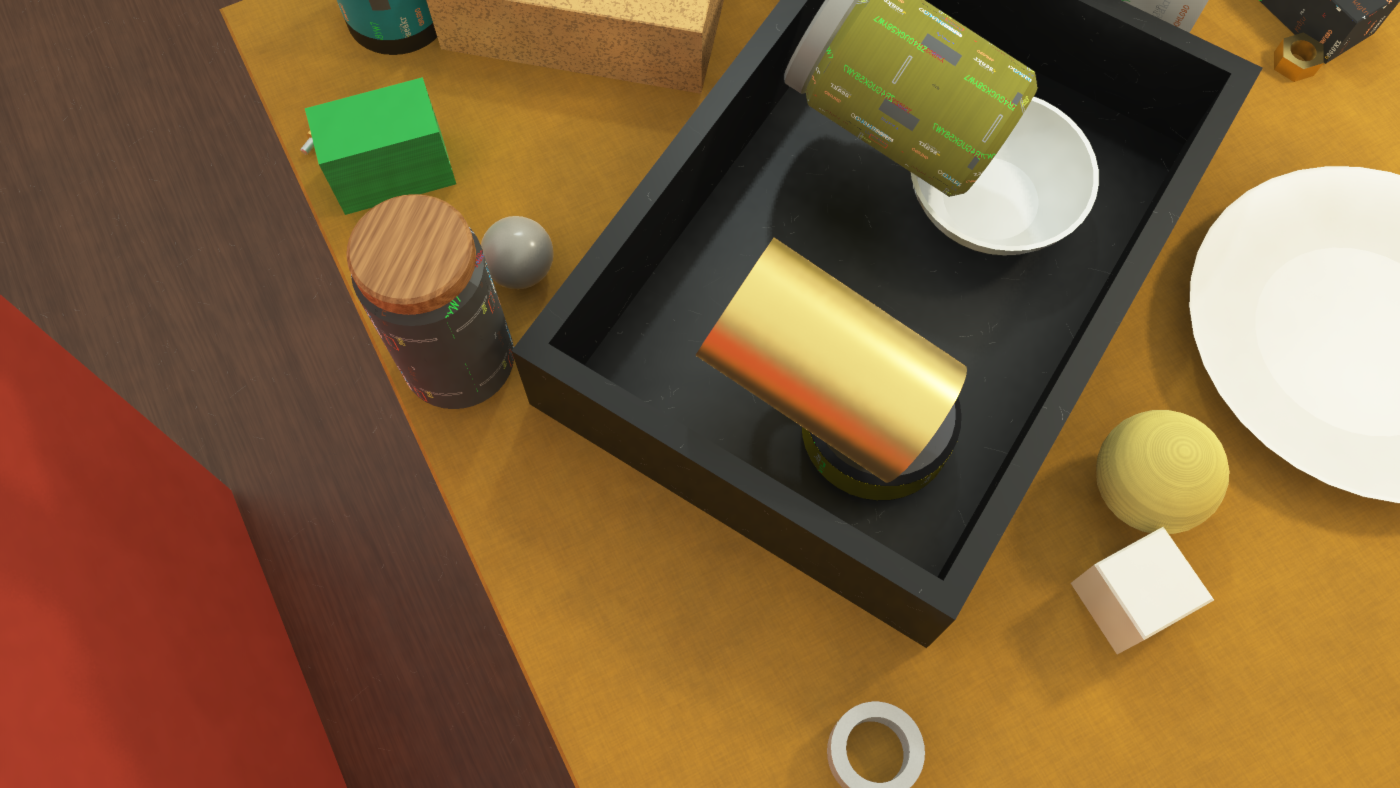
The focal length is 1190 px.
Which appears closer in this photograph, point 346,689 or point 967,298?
point 967,298

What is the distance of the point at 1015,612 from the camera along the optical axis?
644 mm

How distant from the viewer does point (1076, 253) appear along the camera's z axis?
724 millimetres

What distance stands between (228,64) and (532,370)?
124.9 cm

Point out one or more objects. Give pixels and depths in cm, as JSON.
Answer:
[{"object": "nut", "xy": [1301, 49], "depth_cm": 77.9}]

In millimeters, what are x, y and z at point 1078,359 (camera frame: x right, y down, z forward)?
(196, -18, 618)

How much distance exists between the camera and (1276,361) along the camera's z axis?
696mm

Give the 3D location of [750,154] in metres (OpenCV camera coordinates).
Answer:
(0.032, -0.151, 0.749)

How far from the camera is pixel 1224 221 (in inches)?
27.97

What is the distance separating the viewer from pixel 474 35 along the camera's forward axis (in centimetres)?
76.0

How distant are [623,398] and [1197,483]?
0.295m

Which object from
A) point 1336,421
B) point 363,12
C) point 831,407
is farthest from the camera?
point 363,12

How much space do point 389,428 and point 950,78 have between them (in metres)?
0.984

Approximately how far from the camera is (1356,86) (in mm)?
775

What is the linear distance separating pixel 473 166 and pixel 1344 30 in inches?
21.94

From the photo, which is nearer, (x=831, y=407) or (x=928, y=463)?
(x=831, y=407)

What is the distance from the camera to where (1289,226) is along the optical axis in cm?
72.3

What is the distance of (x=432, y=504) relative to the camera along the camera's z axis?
141.0cm
